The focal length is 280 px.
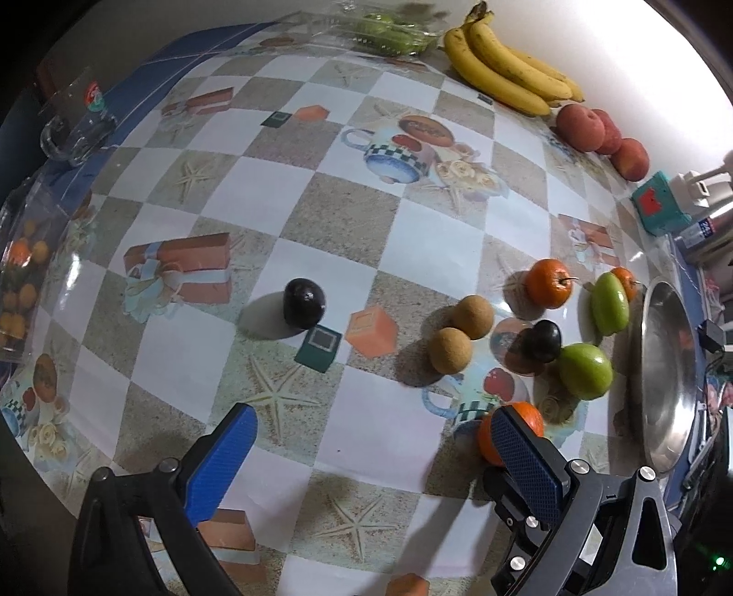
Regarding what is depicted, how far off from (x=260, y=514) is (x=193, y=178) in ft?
0.78

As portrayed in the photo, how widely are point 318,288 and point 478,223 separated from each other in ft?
0.43

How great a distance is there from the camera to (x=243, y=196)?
0.17 metres

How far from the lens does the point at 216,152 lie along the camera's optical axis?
17.4 centimetres

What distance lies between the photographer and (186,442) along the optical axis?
0.13 metres

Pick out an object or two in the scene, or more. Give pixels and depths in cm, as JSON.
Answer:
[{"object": "checkered tablecloth", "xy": [347, 220], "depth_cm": 17.5}]

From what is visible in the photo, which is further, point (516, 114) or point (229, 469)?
point (516, 114)

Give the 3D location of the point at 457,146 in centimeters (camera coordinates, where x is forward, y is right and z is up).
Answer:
(20.8, 7.7, 15.7)

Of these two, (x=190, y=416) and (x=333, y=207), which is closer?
(x=190, y=416)

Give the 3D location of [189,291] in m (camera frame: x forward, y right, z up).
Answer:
(0.149, -0.113, 0.020)

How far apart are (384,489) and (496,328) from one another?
123 millimetres

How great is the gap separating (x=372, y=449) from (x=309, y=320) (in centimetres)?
7.9

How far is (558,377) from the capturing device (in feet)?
0.57

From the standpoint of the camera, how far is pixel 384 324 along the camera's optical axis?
163 millimetres

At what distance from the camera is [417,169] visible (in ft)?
0.63

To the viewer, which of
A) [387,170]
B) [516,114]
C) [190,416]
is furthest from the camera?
[516,114]

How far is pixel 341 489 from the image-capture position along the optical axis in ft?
0.45

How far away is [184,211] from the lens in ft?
0.52
